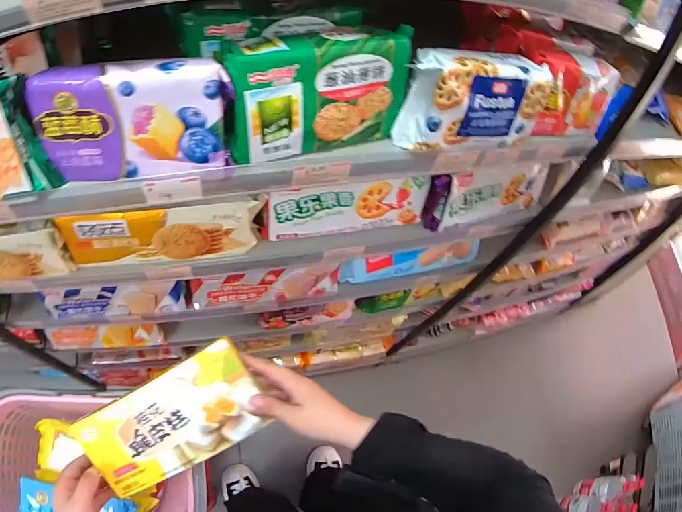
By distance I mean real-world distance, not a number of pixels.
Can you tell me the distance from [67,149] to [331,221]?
0.326 m

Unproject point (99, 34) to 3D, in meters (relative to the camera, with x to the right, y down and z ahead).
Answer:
(-0.266, -0.260, 0.367)

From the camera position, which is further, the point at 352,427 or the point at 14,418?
the point at 14,418

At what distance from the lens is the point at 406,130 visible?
393mm

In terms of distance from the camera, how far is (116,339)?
70.8cm

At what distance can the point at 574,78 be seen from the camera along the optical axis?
1.355ft

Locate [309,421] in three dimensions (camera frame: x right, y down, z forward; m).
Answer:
(-0.023, 0.164, 0.389)

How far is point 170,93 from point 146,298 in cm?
39.4

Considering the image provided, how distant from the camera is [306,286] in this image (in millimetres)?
659

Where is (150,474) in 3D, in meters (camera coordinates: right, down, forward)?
(-0.193, 0.255, 0.384)

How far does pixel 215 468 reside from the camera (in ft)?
3.849

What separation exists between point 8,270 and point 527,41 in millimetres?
691

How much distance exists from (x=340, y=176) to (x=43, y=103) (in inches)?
10.75

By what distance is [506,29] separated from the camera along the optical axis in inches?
15.98

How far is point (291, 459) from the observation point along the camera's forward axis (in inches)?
48.15

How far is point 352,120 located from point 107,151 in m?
0.218

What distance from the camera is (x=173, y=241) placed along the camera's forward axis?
0.446m

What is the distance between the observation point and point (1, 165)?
0.250 m

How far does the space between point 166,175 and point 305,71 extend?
0.147m
